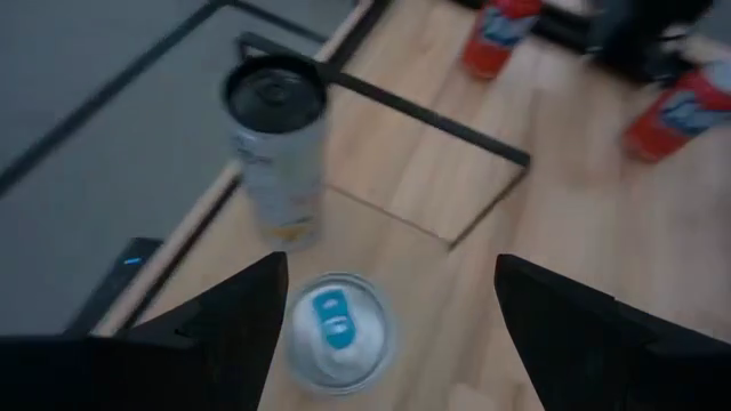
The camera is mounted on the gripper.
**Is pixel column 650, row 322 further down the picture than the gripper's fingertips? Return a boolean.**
true

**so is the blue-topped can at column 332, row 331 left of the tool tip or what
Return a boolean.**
true

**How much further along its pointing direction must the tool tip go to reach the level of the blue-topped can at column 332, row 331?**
3.4 cm

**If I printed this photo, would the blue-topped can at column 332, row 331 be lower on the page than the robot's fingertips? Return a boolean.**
true

